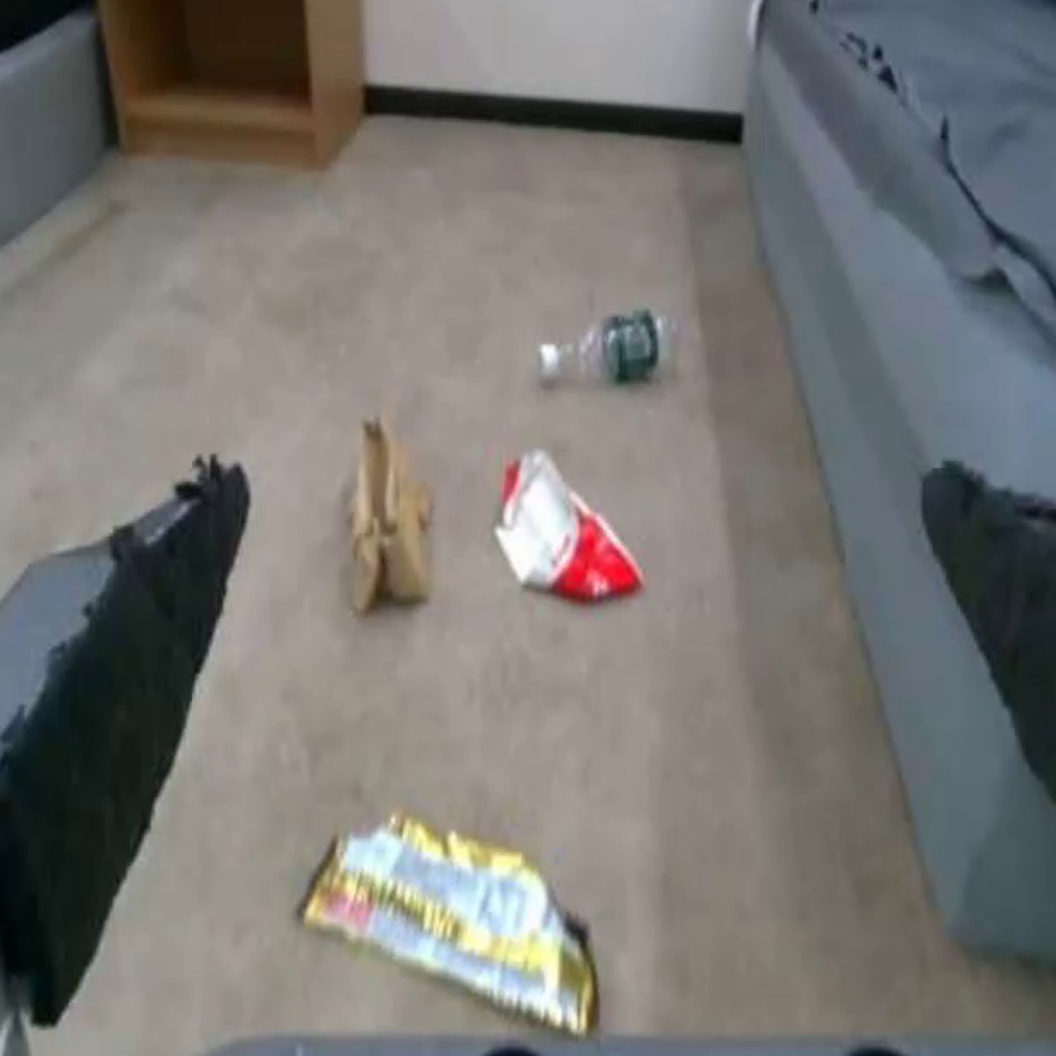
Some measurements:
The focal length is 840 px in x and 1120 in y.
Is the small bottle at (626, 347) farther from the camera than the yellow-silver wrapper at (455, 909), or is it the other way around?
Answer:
The small bottle.
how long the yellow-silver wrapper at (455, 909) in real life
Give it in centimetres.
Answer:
19.0 cm.
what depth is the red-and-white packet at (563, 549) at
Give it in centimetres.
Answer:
78.0 cm.
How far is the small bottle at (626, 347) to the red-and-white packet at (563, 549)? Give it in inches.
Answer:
12.7 in.
